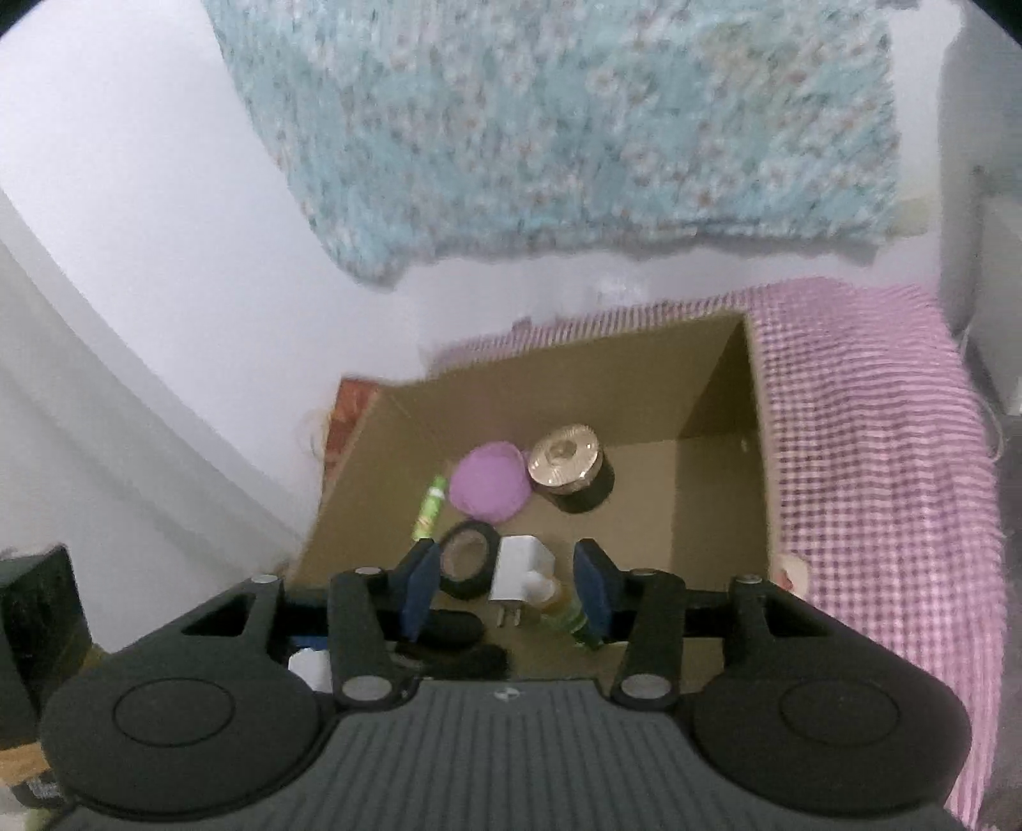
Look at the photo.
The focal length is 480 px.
How wide is the gold lid seen at [566, 459] from the gripper's point of view in centimetres?
=> 5.6 cm or so.
Depth of the pink checked cloth from the viewer in centimetres?
=> Estimated at 26.2 cm.
In this picture, how far from the camera is the gold lid seen at [566, 459] in centimetres?
=> About 34.7 cm from the camera.
